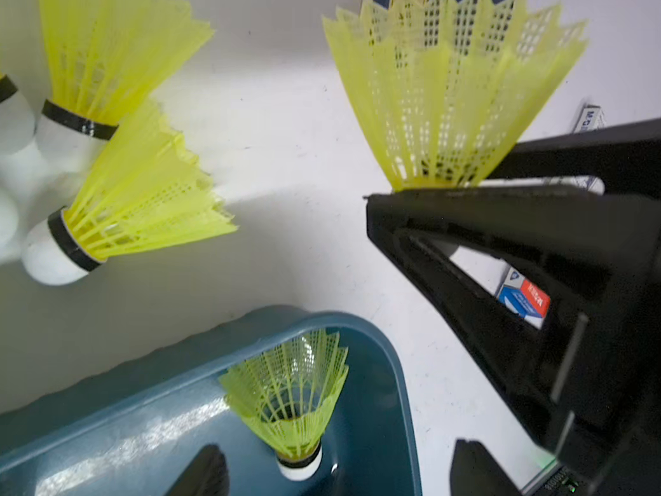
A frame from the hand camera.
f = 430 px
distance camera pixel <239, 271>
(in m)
About 0.232 metres
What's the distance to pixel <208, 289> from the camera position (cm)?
About 22.5 centimetres
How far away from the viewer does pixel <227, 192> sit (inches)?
About 8.8 inches
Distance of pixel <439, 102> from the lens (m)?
About 0.119 metres
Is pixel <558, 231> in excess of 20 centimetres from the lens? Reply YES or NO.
NO
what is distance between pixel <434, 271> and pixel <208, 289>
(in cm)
About 13.4 centimetres
